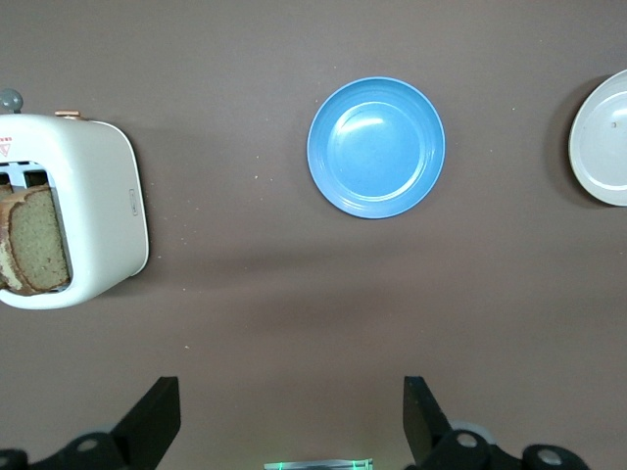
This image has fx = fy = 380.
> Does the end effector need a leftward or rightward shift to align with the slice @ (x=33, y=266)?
left
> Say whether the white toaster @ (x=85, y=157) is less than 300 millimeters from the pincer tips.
no
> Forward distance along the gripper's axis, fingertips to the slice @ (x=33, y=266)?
221 millimeters
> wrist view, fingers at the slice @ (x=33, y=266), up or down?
up
